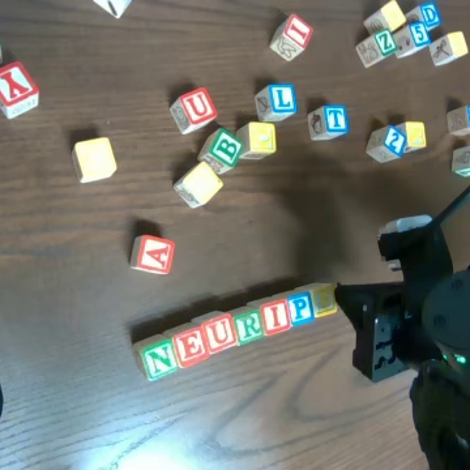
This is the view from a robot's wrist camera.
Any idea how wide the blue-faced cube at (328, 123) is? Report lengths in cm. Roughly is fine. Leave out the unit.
4
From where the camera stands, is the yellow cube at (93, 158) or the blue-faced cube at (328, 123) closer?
yellow cube
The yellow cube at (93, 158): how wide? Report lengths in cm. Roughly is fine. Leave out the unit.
3
